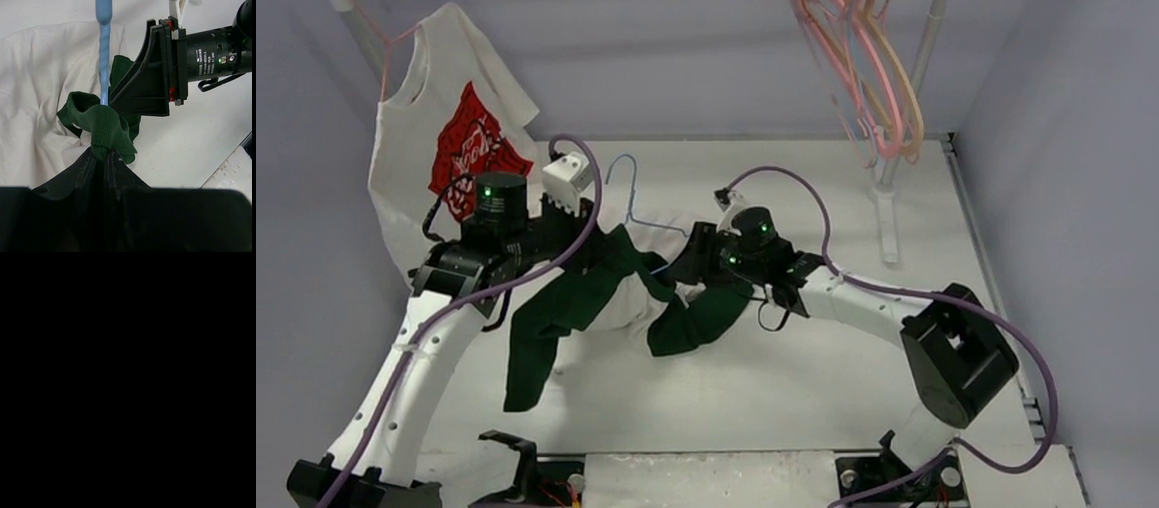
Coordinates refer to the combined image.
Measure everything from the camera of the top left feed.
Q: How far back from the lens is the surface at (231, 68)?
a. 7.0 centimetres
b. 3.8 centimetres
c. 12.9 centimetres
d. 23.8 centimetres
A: d.
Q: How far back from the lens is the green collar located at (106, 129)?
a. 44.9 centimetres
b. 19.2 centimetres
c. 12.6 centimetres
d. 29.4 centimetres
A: c.
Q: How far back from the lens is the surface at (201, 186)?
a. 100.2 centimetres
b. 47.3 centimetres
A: b.
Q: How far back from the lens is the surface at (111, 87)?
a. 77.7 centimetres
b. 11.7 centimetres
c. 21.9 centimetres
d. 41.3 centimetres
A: d.
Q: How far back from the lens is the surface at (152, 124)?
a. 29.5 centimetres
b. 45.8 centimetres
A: b.
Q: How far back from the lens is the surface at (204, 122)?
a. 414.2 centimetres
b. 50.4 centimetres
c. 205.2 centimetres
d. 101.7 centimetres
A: b.
